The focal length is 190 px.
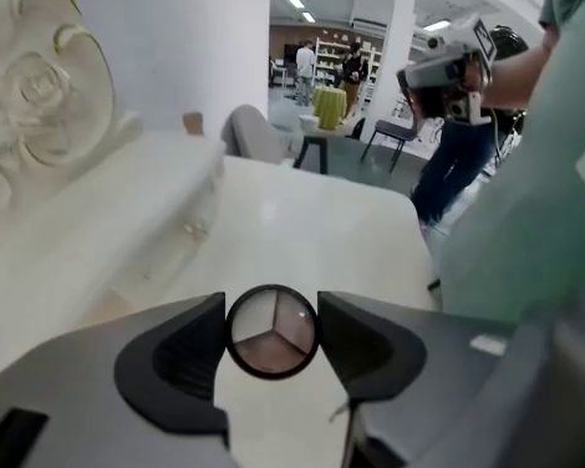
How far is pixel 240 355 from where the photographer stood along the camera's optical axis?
82mm

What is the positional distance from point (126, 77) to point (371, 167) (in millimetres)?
2184

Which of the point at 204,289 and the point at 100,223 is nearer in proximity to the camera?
the point at 100,223

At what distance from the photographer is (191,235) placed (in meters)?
0.176

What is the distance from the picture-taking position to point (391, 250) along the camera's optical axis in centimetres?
24.1

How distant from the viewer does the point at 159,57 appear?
0.162 m

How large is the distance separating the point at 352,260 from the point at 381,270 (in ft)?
0.121

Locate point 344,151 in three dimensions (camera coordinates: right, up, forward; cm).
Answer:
(65.2, 98.7, 213.2)

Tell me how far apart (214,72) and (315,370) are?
529 mm

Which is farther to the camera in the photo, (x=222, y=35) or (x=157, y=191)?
(x=222, y=35)

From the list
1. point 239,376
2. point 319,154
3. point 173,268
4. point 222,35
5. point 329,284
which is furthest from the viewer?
point 319,154

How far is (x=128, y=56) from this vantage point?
0.118 m

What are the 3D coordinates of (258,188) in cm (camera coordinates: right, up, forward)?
(-5.4, 7.1, 28.6)

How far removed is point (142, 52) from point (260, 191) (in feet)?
0.902

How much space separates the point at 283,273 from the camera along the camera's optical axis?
20.5cm

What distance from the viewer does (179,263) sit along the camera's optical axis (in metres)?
0.172

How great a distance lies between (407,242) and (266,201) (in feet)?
0.695

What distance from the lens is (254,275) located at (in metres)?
0.198

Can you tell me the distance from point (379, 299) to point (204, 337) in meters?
0.181

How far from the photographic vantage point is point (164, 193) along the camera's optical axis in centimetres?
12.8

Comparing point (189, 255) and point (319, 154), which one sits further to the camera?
point (319, 154)

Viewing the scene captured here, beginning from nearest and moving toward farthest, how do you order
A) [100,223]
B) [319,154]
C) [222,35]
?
1. [100,223]
2. [222,35]
3. [319,154]

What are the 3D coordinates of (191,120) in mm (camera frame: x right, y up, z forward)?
(-145, 162, 214)
